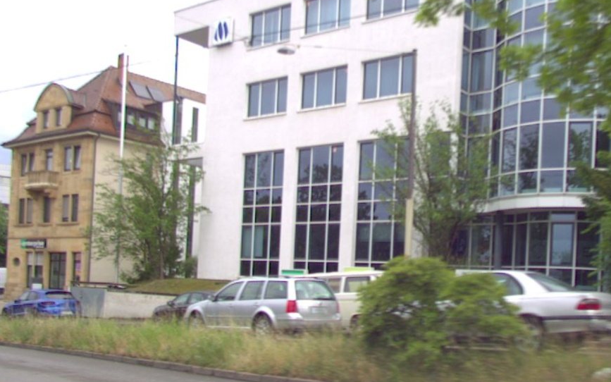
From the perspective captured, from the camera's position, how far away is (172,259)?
123 feet

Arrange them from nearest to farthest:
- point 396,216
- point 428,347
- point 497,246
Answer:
point 428,347 → point 396,216 → point 497,246

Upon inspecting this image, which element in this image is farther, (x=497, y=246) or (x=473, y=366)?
(x=497, y=246)

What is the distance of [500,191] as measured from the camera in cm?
2657

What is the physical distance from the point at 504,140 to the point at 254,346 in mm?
16514

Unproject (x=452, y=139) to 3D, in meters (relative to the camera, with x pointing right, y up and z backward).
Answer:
(5.85, 2.00, -27.86)

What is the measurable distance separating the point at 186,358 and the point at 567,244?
16.5 meters

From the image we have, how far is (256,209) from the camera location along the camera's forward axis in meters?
34.6

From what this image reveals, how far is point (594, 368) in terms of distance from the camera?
28.8ft

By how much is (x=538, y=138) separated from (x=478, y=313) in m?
16.6

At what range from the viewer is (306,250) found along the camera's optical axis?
1265 inches

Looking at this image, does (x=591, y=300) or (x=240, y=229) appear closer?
(x=591, y=300)

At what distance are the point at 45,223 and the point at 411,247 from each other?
100.0 feet

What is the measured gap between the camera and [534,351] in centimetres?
946

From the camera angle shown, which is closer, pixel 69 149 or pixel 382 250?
pixel 382 250

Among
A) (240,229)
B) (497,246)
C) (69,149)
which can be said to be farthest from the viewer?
(69,149)

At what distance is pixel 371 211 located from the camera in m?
30.0

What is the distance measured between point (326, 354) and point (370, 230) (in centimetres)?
1854

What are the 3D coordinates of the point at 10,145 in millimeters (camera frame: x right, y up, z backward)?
(-20998, 3006, -52887)

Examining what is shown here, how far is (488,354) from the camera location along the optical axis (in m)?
10.3

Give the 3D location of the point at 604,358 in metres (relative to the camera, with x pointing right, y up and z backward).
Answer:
(3.93, -2.11, -8.80)

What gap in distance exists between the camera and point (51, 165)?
48934mm

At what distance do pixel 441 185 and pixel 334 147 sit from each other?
8.85 metres
